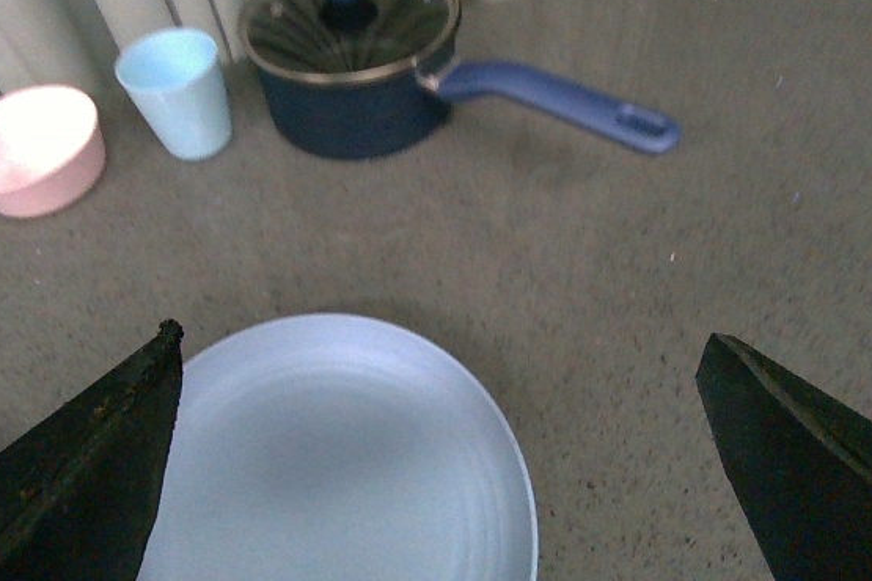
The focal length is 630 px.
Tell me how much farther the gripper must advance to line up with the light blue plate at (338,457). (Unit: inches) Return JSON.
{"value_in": 5.8}
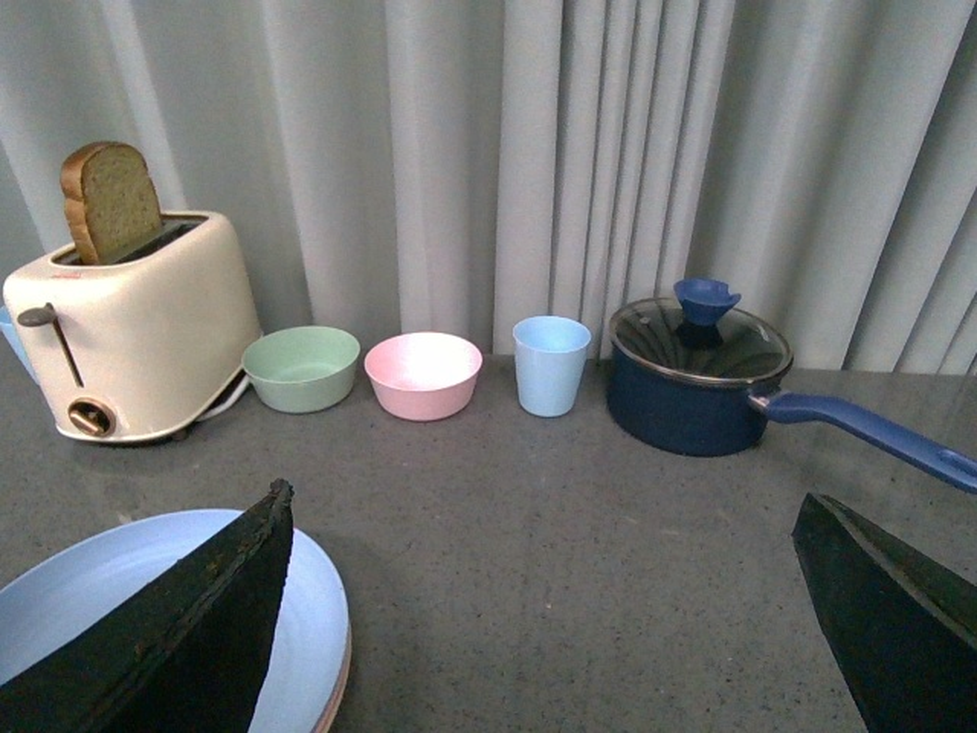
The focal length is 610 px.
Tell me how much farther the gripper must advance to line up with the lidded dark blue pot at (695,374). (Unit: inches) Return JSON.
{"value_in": 14.4}
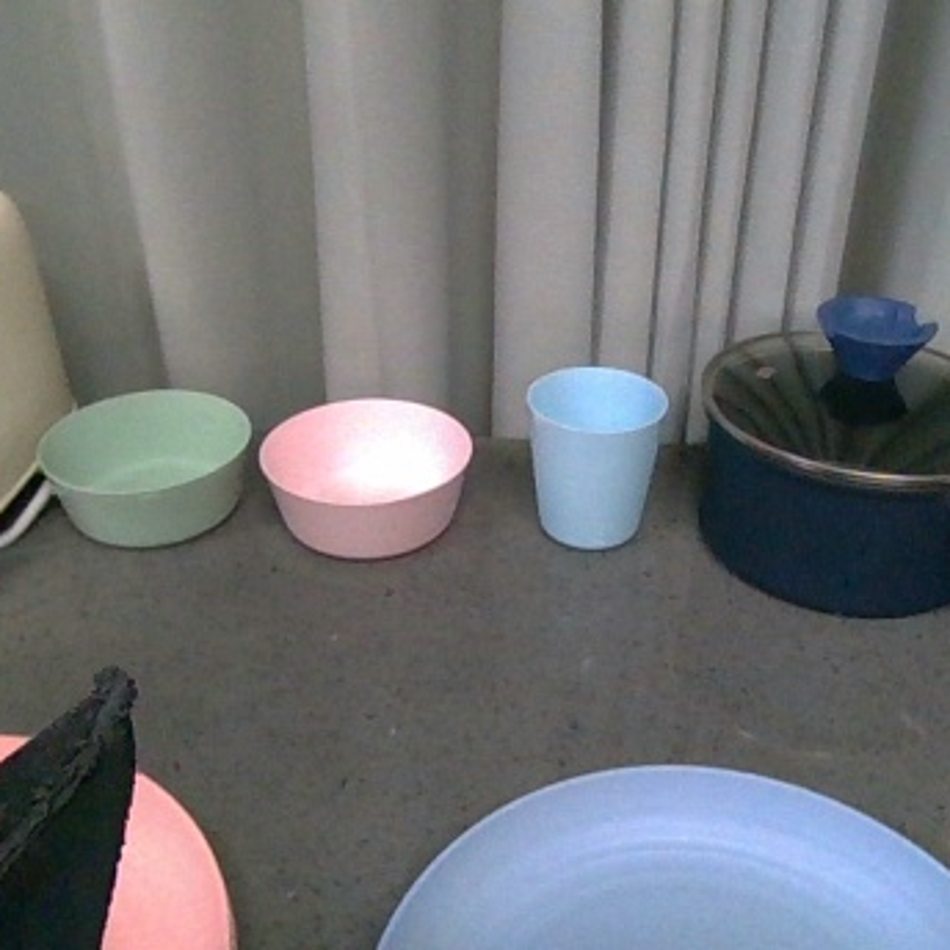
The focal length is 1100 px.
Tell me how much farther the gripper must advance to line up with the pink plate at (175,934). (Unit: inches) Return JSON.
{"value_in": 6.5}
